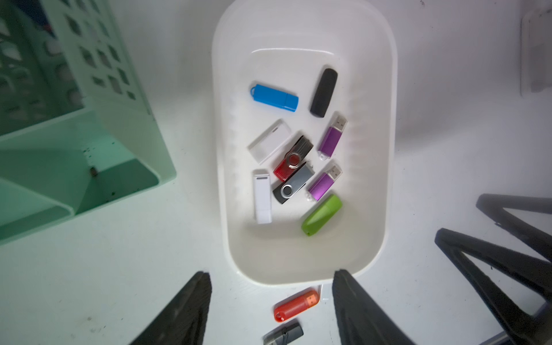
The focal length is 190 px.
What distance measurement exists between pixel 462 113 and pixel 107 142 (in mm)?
441

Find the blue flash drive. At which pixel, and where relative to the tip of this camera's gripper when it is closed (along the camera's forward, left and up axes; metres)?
(274, 97), offset (0.122, -0.001, 0.128)

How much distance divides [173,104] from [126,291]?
0.711 ft

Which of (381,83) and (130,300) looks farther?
(130,300)

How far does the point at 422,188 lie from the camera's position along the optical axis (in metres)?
0.268

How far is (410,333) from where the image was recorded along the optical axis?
0.295m

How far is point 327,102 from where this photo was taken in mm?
226

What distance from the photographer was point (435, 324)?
30.0 cm

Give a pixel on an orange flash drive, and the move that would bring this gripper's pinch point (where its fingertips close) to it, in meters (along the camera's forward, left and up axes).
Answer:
(295, 305), offset (0.161, -0.028, -0.117)

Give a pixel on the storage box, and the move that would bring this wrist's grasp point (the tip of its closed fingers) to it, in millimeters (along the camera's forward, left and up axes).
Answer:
(391, 119), offset (88, -111, 96)

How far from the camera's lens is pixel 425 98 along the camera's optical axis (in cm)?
25.3

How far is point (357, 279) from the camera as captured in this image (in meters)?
0.272

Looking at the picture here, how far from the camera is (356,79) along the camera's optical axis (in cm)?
23.0

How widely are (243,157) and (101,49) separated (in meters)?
0.149

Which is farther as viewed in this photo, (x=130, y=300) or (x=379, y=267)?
(x=379, y=267)

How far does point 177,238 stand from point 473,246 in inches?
11.10

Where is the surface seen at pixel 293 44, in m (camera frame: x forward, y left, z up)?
(0.225, -0.023, 0.137)

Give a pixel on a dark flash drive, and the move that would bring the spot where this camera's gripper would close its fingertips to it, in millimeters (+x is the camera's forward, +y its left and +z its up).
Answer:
(284, 333), offset (164, -13, -154)

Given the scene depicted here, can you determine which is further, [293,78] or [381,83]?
[293,78]

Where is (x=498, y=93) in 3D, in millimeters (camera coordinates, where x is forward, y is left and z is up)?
(266, -310, 99)

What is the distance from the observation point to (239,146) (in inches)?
9.03
